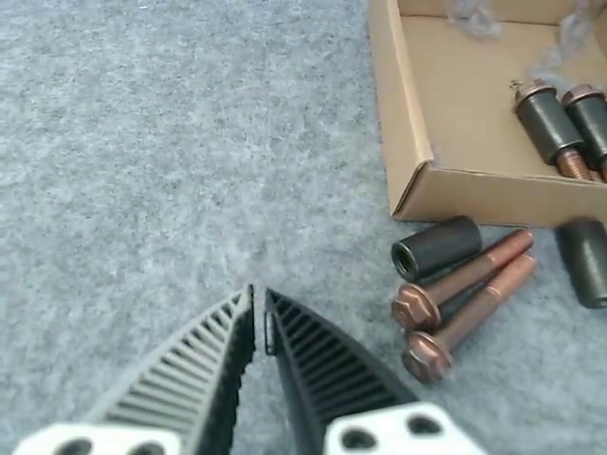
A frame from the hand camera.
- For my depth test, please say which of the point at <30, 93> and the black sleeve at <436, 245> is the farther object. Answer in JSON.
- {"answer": "point at <30, 93>"}
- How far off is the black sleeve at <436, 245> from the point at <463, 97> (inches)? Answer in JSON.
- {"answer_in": 5.1}
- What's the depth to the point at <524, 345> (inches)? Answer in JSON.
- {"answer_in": 7.0}
